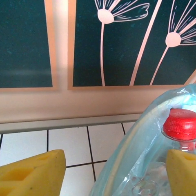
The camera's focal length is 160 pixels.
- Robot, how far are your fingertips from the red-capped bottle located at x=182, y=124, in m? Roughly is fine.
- About 0.06 m.
